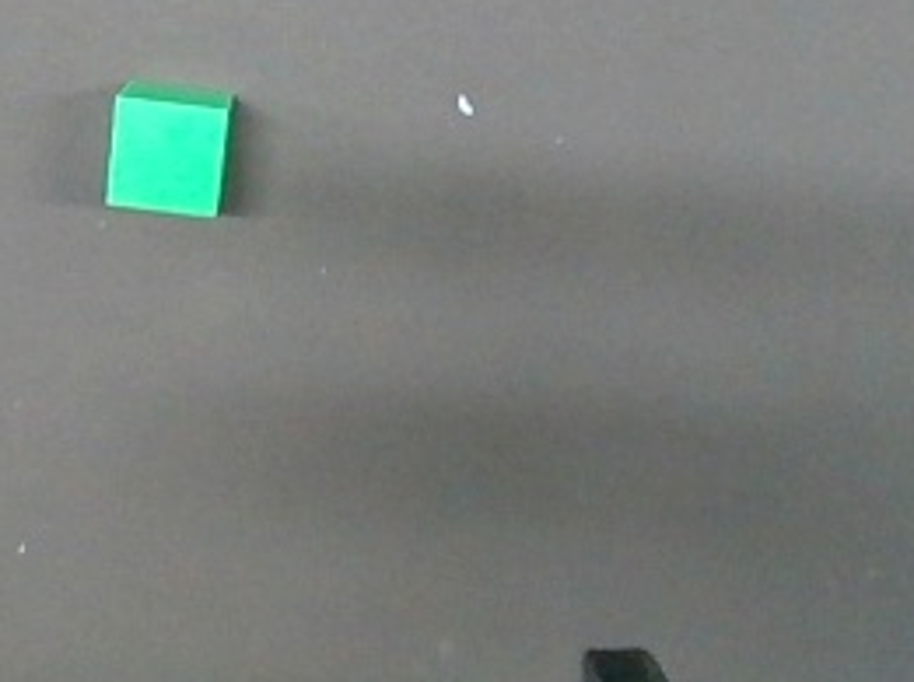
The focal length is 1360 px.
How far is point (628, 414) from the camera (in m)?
0.475
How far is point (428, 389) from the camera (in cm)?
47.4
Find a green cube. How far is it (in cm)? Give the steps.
Pixel: (173, 131)
Opposite edges: (159, 213), (176, 88)
Span in pixels = √((176 - 159)² + (213 - 88)²) = 126 px
Real span ≈ 4.0 cm
Distance = focal length × real span / span in pixels = 1360 × 4.0 / 126 = 43.2 cm
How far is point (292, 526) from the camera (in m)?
0.487
